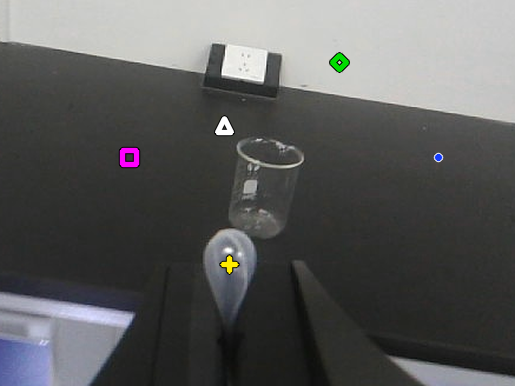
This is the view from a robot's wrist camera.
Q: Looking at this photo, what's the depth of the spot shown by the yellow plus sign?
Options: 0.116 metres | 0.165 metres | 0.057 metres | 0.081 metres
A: 0.116 metres
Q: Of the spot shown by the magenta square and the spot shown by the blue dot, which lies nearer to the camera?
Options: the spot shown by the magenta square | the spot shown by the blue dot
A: the spot shown by the magenta square
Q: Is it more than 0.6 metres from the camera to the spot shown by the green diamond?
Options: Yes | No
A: Yes
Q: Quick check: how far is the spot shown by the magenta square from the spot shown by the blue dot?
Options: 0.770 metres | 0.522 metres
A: 0.522 metres
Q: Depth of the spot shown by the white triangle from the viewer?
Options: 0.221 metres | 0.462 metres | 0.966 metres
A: 0.966 metres
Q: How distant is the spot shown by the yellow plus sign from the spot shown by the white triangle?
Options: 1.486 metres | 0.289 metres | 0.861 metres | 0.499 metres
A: 0.861 metres
